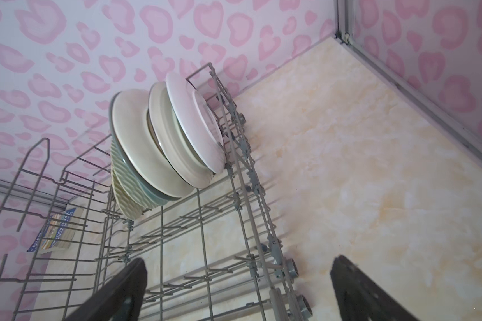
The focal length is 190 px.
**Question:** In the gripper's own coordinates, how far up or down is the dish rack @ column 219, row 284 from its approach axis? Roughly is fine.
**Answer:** 26 cm down

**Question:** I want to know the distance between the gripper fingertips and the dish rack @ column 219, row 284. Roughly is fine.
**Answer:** about 31 cm

